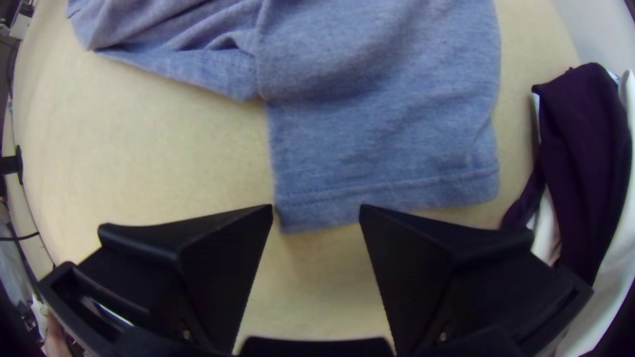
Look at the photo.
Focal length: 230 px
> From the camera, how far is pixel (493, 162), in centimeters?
10.3 centimeters
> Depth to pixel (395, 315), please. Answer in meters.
0.064 meters
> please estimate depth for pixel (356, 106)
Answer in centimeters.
10.6 centimeters
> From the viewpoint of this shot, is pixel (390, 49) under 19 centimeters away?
yep
